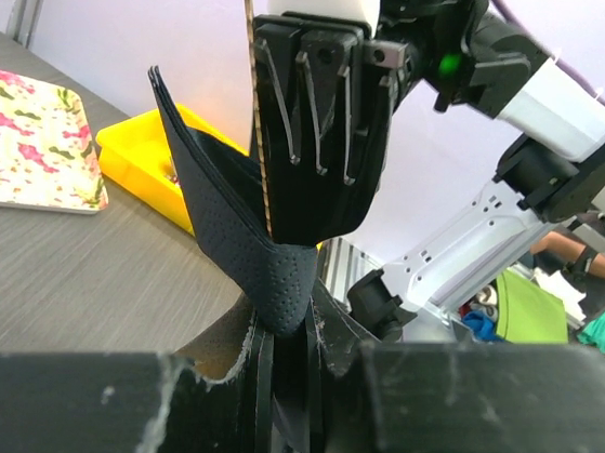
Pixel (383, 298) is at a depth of fifty-seven centimetres.
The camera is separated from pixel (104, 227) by fifty-six centimetres.
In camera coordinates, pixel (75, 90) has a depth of seventy-six centimetres.
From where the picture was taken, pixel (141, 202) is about sixty-four centimetres away.
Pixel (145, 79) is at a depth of eighty-one centimetres.
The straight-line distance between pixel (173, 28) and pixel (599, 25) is sixty-nine centimetres.
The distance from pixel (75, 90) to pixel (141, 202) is twenty-nine centimetres.
